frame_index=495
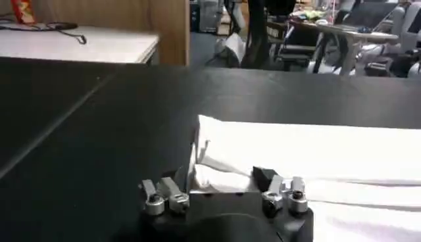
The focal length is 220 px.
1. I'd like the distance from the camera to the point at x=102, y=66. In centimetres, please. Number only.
51.8
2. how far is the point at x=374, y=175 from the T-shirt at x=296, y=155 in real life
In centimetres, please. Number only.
8.2
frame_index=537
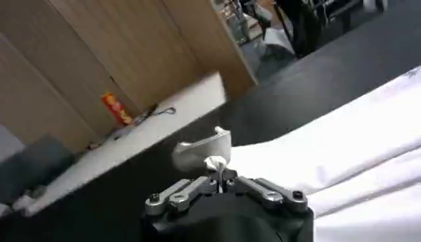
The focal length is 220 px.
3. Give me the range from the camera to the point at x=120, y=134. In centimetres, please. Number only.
114.6
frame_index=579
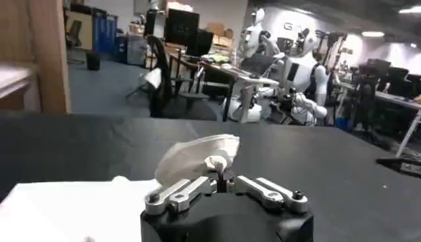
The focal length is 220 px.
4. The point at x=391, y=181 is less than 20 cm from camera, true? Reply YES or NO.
NO
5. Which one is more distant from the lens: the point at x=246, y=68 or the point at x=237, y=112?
point at x=237, y=112
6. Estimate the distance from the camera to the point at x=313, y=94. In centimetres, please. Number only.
192.4
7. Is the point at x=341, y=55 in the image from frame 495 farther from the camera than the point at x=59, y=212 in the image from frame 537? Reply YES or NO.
YES
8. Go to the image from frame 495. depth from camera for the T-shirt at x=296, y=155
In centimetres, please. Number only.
26.5
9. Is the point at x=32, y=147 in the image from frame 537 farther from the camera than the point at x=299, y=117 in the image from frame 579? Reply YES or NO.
NO
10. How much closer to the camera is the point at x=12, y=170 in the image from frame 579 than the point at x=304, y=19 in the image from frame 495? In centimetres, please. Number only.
170.9
